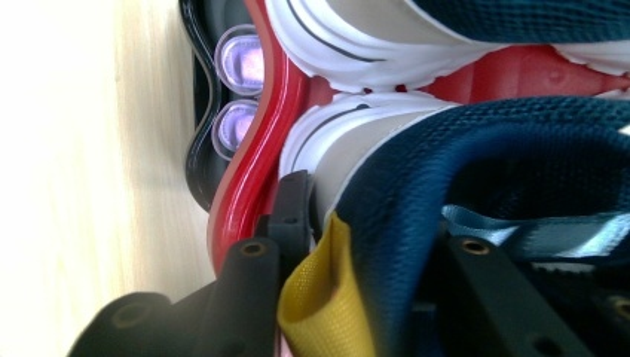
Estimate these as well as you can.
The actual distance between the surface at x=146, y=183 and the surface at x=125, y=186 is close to 2.4 centimeters.
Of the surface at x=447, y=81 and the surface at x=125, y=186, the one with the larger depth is the surface at x=125, y=186.
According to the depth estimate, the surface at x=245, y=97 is 31.9 centimeters from the camera.
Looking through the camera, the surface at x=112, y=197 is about 40.2 centimeters away.
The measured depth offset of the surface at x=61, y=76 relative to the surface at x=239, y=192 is 21.2 centimeters.
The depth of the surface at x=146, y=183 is 41.4 centimeters.
